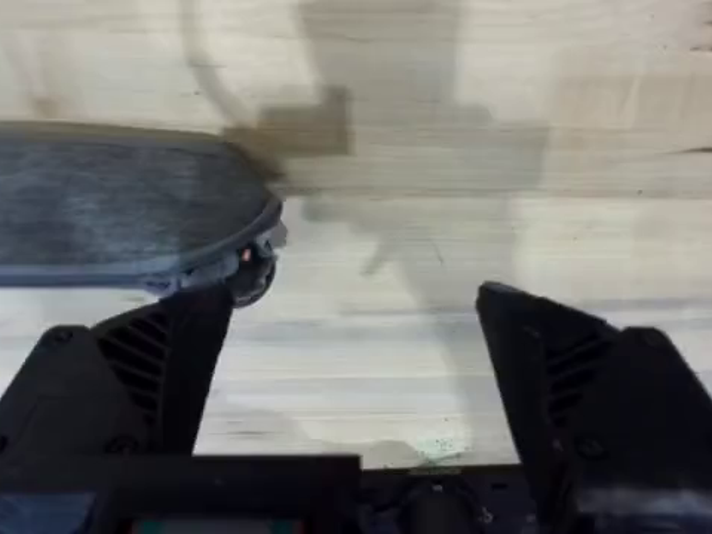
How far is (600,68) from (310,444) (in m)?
0.337

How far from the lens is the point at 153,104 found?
300 mm

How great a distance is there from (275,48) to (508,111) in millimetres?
138

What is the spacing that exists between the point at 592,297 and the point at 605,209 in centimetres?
6.8

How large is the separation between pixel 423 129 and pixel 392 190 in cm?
4.2

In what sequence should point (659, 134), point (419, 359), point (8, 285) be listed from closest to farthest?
point (8, 285) < point (659, 134) < point (419, 359)

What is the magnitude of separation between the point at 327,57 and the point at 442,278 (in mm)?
163

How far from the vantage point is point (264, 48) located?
290 millimetres

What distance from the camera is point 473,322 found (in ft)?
1.285

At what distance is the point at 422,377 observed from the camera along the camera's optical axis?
0.413 m

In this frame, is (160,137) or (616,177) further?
(616,177)

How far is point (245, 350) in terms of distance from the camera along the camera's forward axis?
0.389 metres

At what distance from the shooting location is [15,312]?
358 millimetres

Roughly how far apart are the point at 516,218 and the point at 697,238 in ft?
0.426

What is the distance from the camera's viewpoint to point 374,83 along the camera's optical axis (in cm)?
30.4

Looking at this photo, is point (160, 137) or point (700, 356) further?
point (700, 356)

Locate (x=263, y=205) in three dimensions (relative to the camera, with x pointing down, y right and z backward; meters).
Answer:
(-0.032, -0.048, -0.280)

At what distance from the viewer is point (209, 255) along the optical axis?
0.856ft

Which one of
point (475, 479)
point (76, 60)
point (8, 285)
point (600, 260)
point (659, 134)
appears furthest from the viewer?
point (475, 479)

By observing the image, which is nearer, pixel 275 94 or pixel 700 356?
pixel 275 94

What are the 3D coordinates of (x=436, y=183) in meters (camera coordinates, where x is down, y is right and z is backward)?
(-0.052, 0.050, -0.337)

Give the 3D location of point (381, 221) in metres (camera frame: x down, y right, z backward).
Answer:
(-0.029, 0.016, -0.347)

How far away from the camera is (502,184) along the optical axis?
13.41 inches
